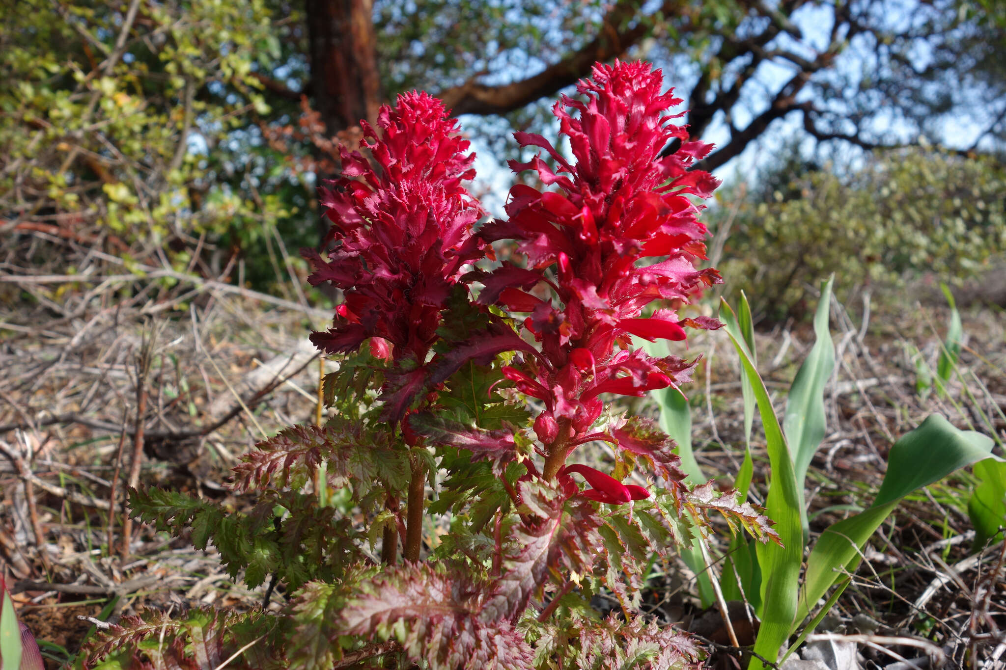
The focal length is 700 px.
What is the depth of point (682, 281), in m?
0.200
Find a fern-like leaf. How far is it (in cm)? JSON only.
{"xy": [330, 449], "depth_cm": 20.5}
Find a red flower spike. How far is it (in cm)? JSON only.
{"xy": [399, 229], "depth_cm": 20.5}
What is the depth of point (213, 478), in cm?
39.1
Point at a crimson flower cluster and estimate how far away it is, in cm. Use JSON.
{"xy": [601, 260], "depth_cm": 19.9}
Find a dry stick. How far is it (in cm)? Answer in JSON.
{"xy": [140, 427], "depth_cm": 30.4}
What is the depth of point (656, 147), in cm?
19.8
